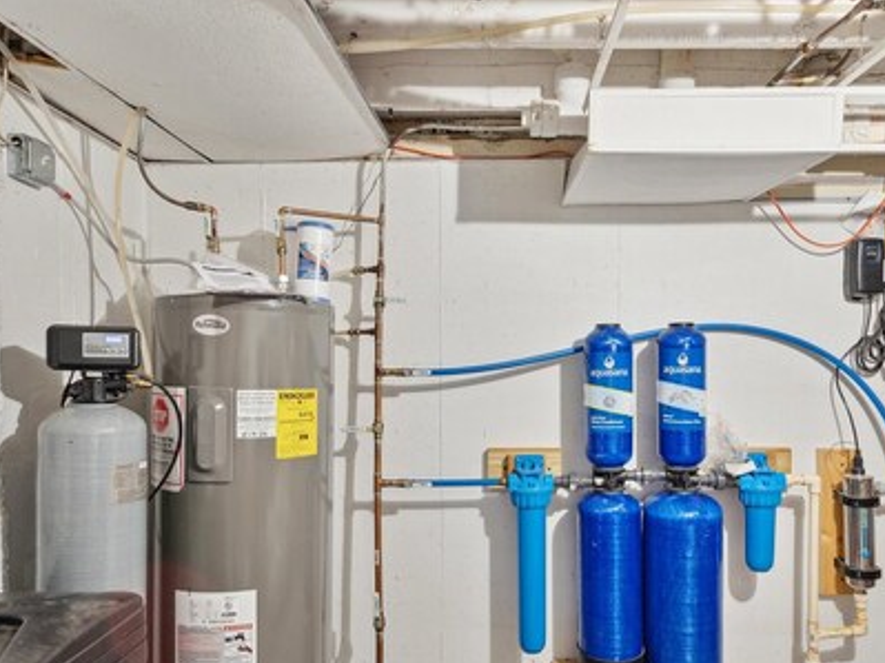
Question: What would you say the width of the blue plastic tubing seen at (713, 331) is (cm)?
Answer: 2.5 cm

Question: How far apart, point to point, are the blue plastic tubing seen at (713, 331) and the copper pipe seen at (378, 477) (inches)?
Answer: 40.7 in

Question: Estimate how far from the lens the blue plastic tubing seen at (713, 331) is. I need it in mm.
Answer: 1958 mm

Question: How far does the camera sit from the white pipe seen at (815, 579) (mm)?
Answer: 1910 mm

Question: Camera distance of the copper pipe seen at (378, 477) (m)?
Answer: 1.862 m

